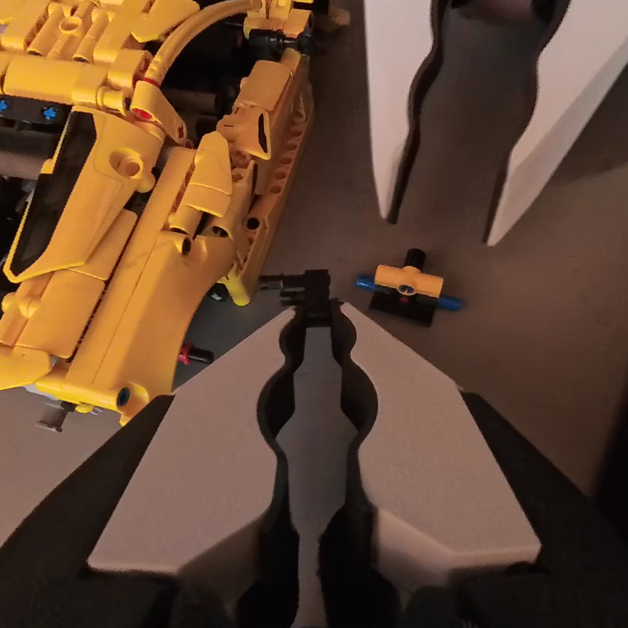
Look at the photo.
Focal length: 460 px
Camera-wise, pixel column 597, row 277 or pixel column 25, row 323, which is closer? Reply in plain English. Pixel column 25, row 323 is in front.
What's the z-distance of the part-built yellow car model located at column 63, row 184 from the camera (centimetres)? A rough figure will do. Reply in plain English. I'd say 13 centimetres.
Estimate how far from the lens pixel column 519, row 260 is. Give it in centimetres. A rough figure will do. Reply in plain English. It's about 18 centimetres away.
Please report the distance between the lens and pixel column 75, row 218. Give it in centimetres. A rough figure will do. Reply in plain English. Estimated at 13 centimetres.
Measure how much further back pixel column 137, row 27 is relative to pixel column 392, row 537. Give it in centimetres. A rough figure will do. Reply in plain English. 8 centimetres farther.
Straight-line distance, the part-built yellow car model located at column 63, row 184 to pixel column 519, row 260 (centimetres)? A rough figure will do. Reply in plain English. Somewhere around 16 centimetres.
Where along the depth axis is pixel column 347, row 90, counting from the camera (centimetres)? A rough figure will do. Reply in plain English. The camera is 23 centimetres from pixel column 347, row 90.
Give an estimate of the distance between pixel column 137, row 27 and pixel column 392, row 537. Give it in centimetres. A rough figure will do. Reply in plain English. Straight line: 16 centimetres.
